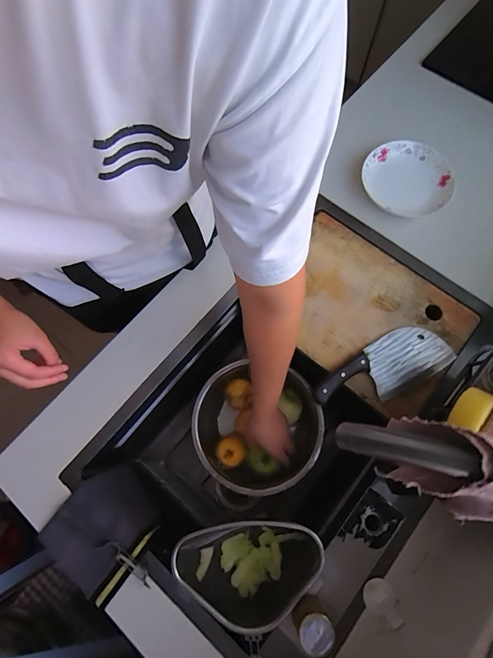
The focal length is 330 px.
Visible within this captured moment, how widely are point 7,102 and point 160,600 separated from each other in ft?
1.898

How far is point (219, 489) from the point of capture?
71.3 centimetres

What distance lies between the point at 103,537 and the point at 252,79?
1.859 ft

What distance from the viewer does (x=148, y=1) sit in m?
0.151

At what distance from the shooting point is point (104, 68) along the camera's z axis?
172 mm

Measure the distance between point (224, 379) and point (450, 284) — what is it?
470 mm

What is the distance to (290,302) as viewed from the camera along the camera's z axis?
35.5 cm

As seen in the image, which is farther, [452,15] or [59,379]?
[452,15]

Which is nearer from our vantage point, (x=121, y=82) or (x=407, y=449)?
(x=121, y=82)

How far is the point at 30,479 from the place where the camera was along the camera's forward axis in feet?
1.639

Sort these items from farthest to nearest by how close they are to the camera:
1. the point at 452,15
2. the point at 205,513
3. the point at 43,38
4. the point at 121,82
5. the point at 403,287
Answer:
the point at 452,15 > the point at 205,513 > the point at 403,287 > the point at 121,82 > the point at 43,38

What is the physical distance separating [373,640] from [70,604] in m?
0.771

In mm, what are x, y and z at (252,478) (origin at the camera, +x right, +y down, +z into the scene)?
(11, 289, 631)

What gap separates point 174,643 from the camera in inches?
17.41

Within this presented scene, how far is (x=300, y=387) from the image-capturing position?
67.6 cm

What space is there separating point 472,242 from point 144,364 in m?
0.892

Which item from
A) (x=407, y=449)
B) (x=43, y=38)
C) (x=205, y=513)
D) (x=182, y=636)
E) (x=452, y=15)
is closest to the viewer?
(x=43, y=38)

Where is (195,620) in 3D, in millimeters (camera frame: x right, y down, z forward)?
(-71, 405, 453)

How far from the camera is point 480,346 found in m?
0.556

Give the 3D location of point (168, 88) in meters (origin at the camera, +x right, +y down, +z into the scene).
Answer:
(-0.044, -0.136, 0.185)

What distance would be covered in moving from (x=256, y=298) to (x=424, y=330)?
1.173 ft

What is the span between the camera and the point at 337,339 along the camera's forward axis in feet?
1.852
